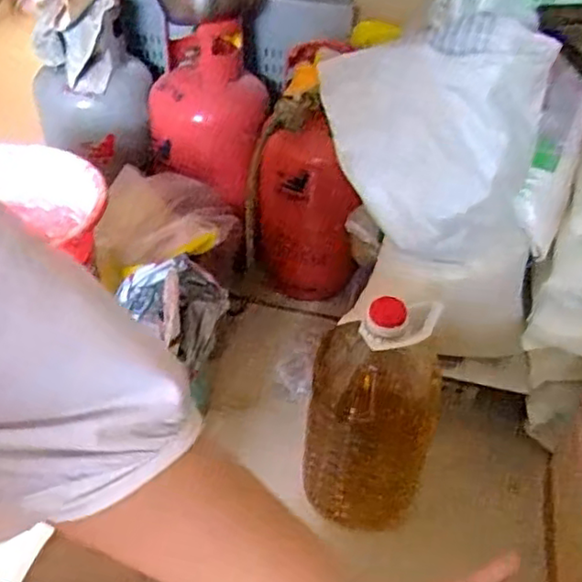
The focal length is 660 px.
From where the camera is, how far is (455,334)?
145.1 centimetres

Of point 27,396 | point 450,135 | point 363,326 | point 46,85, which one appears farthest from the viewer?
point 46,85

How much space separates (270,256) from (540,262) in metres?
0.698

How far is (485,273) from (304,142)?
1.705 ft

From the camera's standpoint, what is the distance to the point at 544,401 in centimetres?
143.3

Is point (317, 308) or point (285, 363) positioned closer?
point (285, 363)

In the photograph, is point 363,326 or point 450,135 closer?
point 363,326

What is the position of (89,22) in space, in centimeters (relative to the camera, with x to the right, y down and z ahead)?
(-52.0, -69.3, 171.2)

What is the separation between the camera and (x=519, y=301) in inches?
53.10

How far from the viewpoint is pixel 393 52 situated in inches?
49.80

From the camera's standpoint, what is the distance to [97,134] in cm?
173.9

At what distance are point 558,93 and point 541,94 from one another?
107 mm

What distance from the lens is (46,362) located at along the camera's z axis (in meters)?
0.260

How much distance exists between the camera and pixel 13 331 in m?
0.254

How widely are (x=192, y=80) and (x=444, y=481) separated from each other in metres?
1.161

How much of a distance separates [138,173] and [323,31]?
60.0 centimetres

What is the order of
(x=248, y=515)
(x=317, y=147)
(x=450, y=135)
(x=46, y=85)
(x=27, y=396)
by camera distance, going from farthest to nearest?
1. (x=46, y=85)
2. (x=317, y=147)
3. (x=450, y=135)
4. (x=248, y=515)
5. (x=27, y=396)

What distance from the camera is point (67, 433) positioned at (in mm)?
267

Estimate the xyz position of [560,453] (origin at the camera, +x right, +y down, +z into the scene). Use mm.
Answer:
(594, 357, 1460)

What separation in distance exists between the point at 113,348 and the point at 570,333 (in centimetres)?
123.7

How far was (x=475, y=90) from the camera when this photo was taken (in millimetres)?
1168

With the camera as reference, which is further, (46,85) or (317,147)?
(46,85)

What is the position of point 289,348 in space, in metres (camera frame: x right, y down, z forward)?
(-0.004, 0.142, 1.631)
